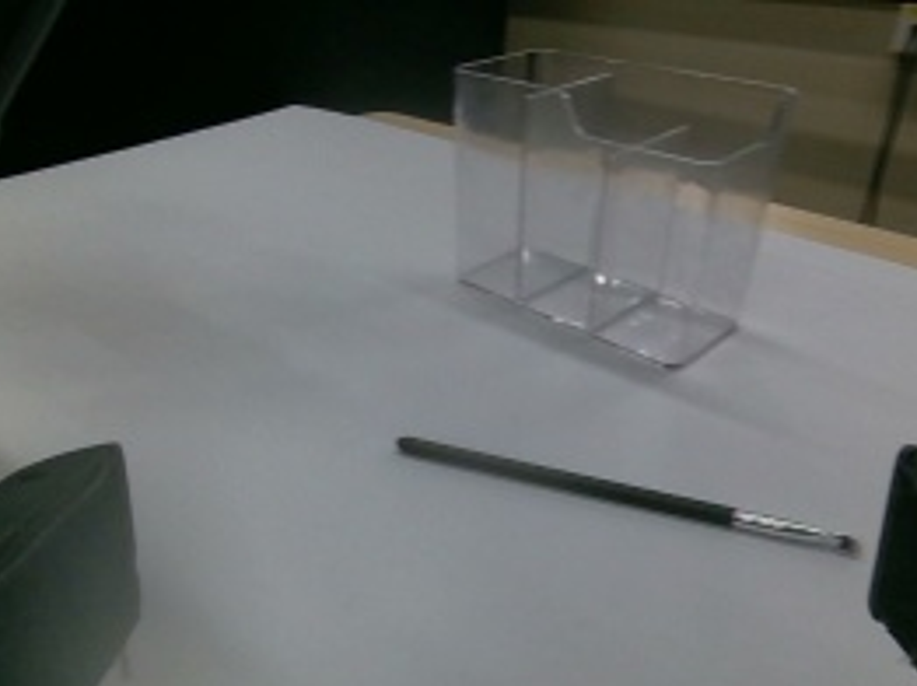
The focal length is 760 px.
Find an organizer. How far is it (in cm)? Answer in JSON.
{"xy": [617, 148], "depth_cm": 28.3}
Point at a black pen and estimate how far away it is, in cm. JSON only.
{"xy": [705, 512], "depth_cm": 23.9}
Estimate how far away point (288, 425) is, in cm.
28.7
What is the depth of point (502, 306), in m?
0.360
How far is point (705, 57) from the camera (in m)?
1.416
